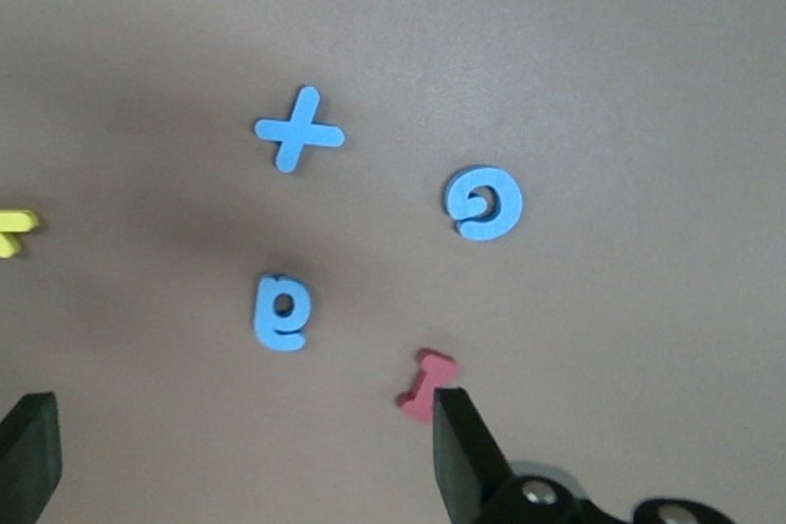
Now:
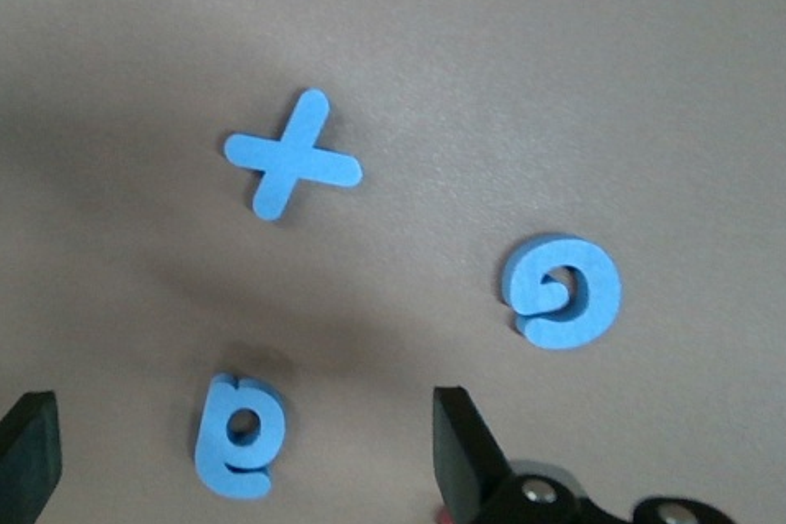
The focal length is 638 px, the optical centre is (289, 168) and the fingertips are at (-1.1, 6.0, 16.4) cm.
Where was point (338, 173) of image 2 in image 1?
[329, 138]
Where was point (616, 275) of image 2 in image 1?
[518, 188]
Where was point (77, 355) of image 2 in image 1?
[175, 269]
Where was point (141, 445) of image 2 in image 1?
[220, 322]
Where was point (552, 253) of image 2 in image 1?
[473, 178]
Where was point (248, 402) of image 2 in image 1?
[285, 289]
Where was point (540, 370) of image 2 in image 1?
[473, 256]
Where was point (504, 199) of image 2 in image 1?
[441, 145]
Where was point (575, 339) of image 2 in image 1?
[494, 233]
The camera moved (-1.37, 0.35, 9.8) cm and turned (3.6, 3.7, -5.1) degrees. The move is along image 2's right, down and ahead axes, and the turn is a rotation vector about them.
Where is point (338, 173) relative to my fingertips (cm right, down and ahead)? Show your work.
Same point in image 1: (329, 138)
Lens distortion: small
With the camera's turn undone = (329, 138) rotated by (-3.6, -3.7, 5.1) degrees = (288, 180)
Disparity in x = 288 - 338 = -50 px
Pixels from centre = 288 - 289 = -1 px
Depth = (focal length * move right - pixels from centre * move ahead) / disparity = (638 * (-1.37) - (-1) * 9.8) / (-50) = (-874.06 - (-9.8)) / (-50) = -864.26 / (-50) = 17.3 cm
Right of the camera = (x - centre x) * depth / focal length = (338 - 289) * 17.3 / 638 = 1.3 cm
Down from the camera = (y - centre y) * depth / focal length = (173 - 168) * 17.3 / 638 = 0.1 cm
Offset = (right, down, depth) - fingertips = (1.3, 0.1, 17.3) - (-1.1, 6.0, 16.4) = (2.4, -5.9, 0.9) cm
Between the fingers? no
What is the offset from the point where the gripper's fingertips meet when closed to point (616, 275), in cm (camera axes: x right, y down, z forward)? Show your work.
Same point in image 1: (518, 188)
Lens distortion: small
With the camera's turn undone = (518, 188) rotated by (-3.6, -3.7, 5.1) degrees = (469, 246)
Disparity in x = 469 - 616 = -147 px
Pixels from centre = 469 - 289 = 180 px
Depth = (focal length * move right - pixels from centre * move ahead) / disparity = (638 * (-1.37) - 180 * 9.8) / (-147) = (-874.06 - 1764) / (-147) = -2638.06 / (-147) = 17.9 cm
Right of the camera = (x - centre x) * depth / focal length = (616 - 289) * 17.9 / 638 = 9.2 cm
Down from the camera = (y - centre y) * depth / focal length = (275 - 168) * 17.9 / 638 = 3.0 cm
Offset = (right, down, depth) - fingertips = (9.2, 3.0, 17.9) - (-1.1, 6.0, 16.4) = (10.3, -3.0, 1.5) cm
Between the fingers? no
